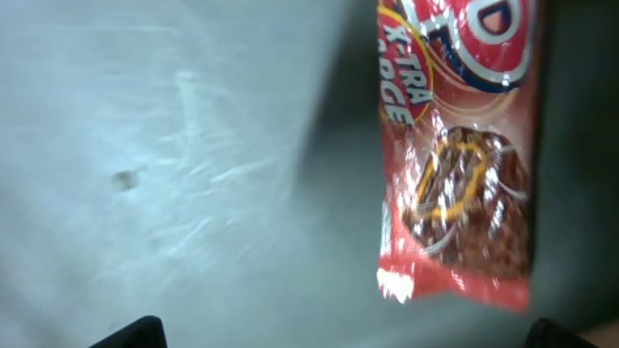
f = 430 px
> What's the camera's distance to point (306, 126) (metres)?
0.135 metres
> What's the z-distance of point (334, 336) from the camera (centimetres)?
16.1 centimetres
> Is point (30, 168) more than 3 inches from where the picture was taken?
yes
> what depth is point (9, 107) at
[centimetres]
14.6 centimetres
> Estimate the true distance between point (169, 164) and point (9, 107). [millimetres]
54 millimetres
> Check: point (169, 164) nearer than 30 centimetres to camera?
yes
